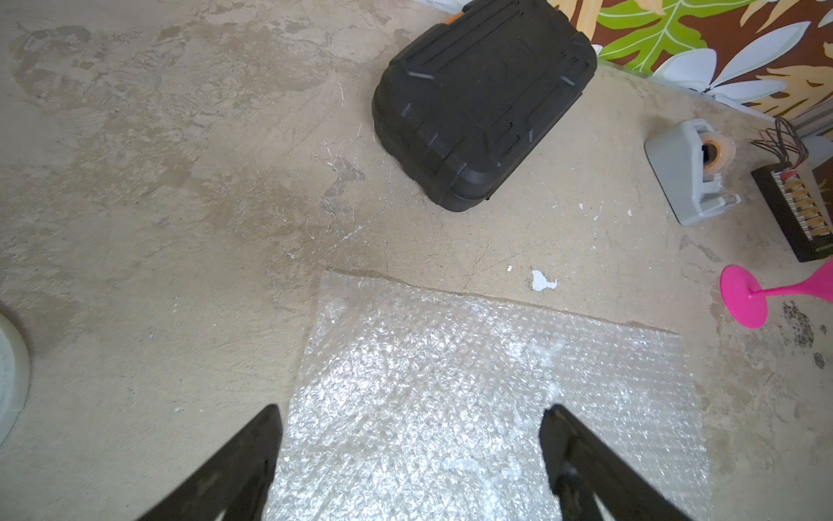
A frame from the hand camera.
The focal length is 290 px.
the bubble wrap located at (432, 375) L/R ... Right
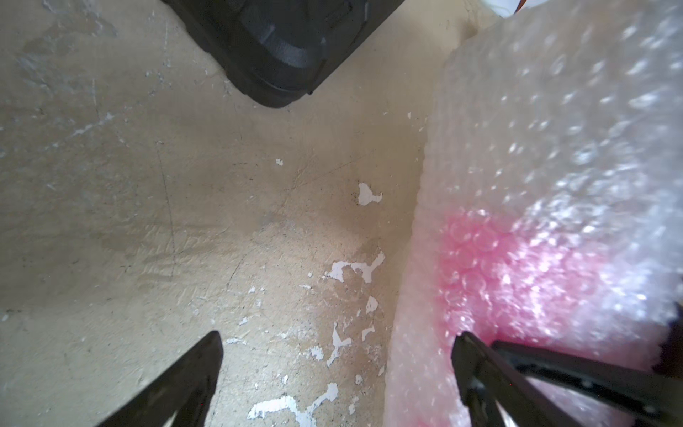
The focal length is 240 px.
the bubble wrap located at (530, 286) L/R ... Right
